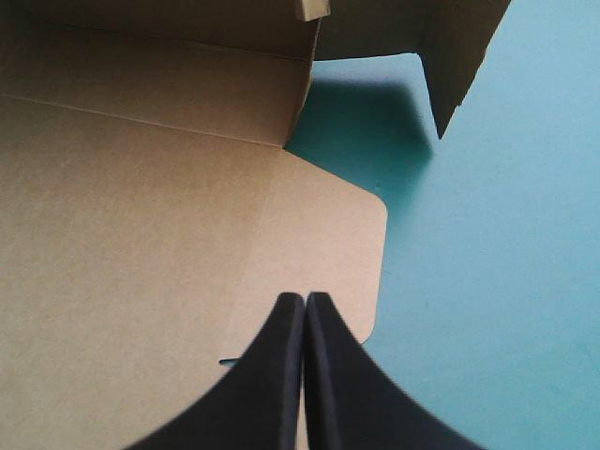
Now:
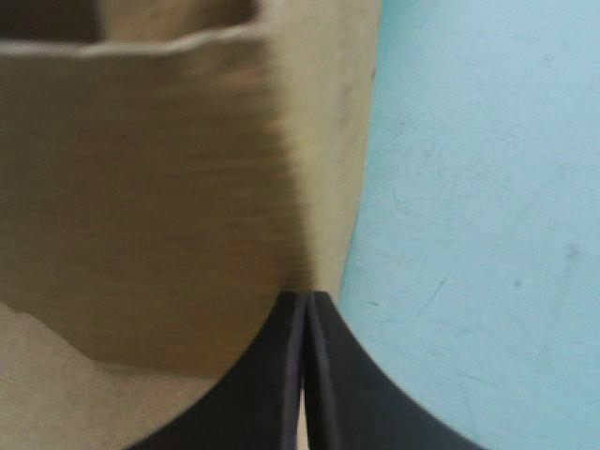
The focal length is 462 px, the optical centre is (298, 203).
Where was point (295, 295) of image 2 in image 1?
on the gripper
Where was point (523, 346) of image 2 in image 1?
[386, 219]
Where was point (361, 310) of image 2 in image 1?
[289, 212]
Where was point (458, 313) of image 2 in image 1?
[347, 206]
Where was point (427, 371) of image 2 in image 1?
[331, 240]
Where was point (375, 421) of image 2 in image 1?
on the gripper
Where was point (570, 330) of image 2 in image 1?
[412, 207]
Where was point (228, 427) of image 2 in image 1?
on the gripper
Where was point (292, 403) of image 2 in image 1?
on the gripper
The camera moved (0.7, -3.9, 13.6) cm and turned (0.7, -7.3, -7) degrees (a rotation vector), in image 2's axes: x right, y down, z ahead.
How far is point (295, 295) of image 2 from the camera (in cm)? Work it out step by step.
In image 1: it moves with the camera, so can't triangulate
Depth ≈ 11.5 cm
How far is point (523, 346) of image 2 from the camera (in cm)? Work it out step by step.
In image 1: (386, 219)
Lens distortion: small
With the camera's turn undone = (386, 219) rotated by (-0.7, 7.3, 7) degrees = (446, 240)
Disparity in y = 240 - 346 = -106 px
Pixels from centre = 240 - 203 = 37 px
Depth = (focal length * move down - pixels from centre * move ahead) / disparity = (462 * (-3.9) - 37 * 13.6) / (-106) = (-1801.8 - 503.2) / (-106) = -2305 / (-106) = 21.7 cm
